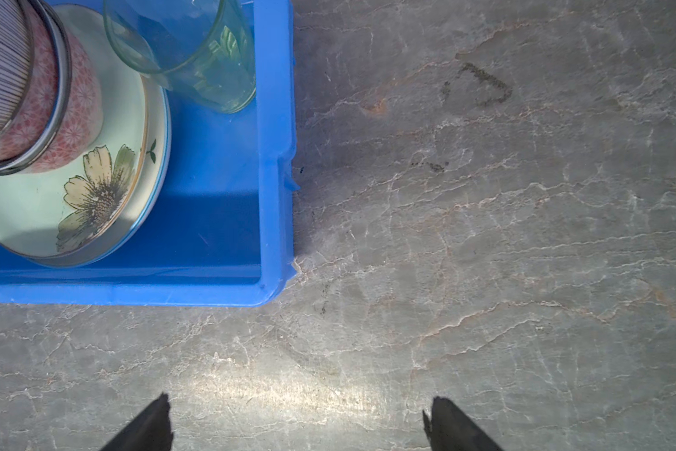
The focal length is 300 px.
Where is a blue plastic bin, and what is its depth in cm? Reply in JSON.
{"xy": [210, 250], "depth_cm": 27.3}
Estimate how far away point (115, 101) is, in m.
0.249
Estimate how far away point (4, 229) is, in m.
0.265
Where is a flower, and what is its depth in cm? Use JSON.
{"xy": [96, 192], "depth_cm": 25.7}
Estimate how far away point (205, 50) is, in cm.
17.5
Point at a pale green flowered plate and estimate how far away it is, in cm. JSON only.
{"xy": [63, 215], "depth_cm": 26.4}
